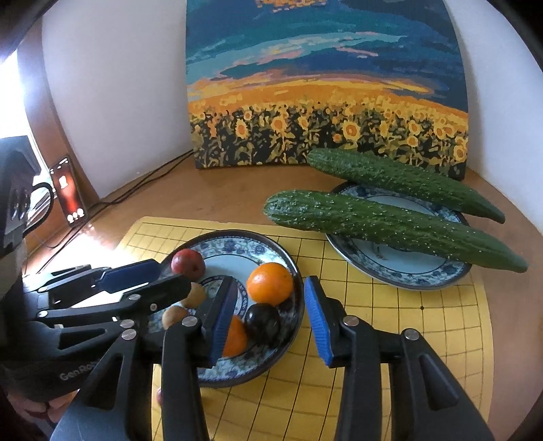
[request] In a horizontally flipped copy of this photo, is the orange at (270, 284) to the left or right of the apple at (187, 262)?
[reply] left
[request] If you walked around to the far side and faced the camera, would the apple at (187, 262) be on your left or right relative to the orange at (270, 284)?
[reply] right
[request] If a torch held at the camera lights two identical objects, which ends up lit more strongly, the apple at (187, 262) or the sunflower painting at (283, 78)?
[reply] the apple
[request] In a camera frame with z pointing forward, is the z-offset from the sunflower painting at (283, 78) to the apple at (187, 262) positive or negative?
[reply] negative
